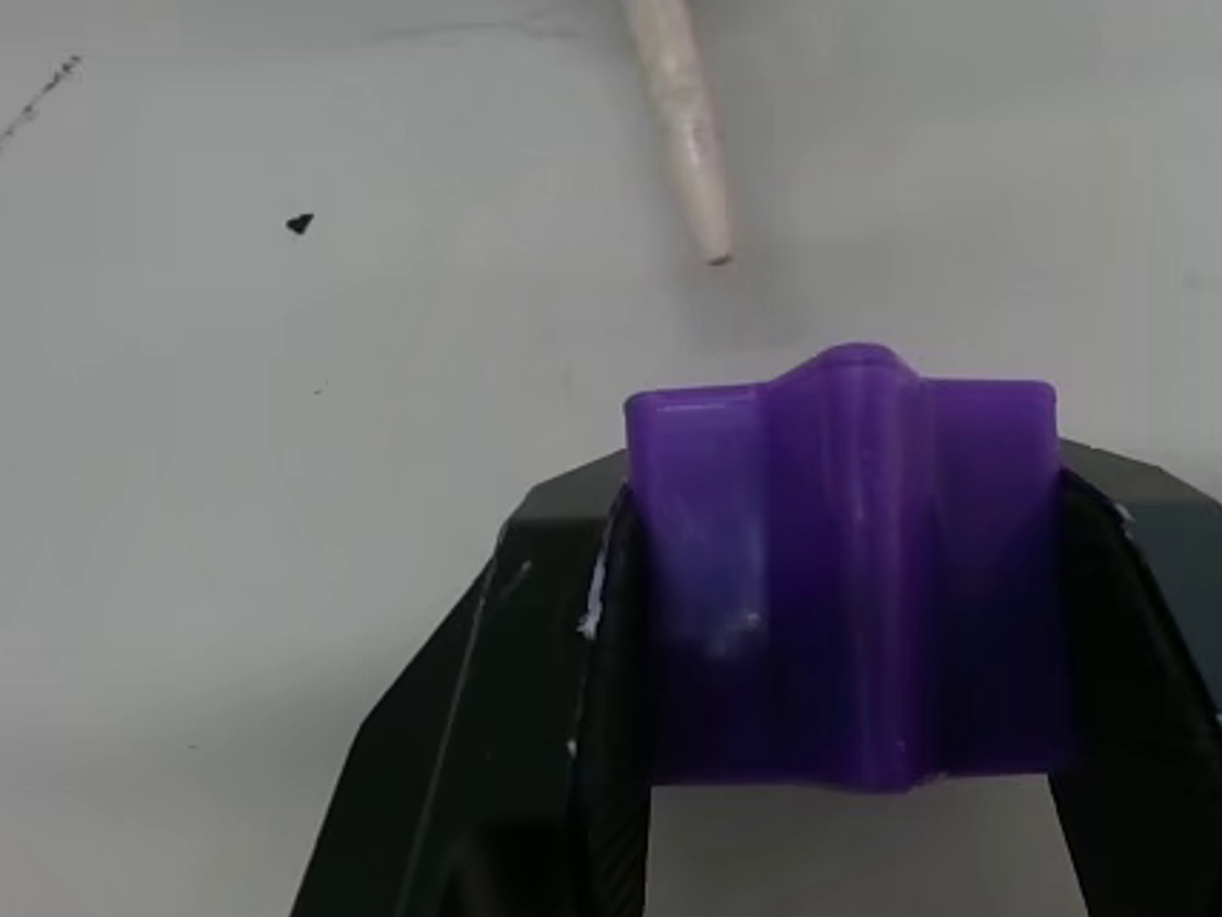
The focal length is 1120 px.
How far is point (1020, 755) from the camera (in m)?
0.077
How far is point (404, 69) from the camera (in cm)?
11.8
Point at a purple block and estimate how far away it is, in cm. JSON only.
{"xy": [849, 515], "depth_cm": 7.4}
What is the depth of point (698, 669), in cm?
7.8
